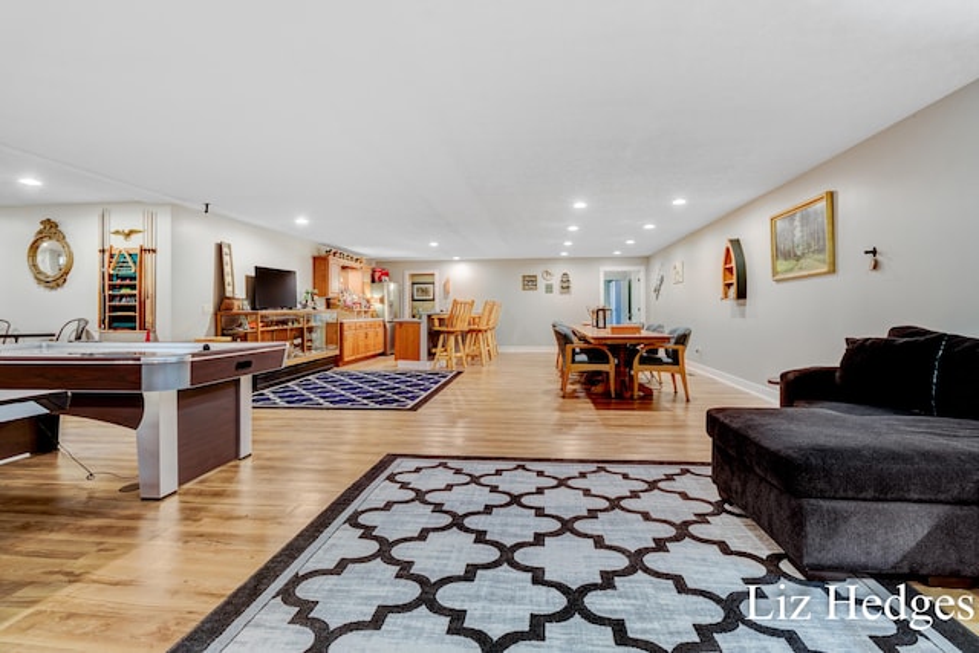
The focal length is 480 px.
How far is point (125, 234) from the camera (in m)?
5.762
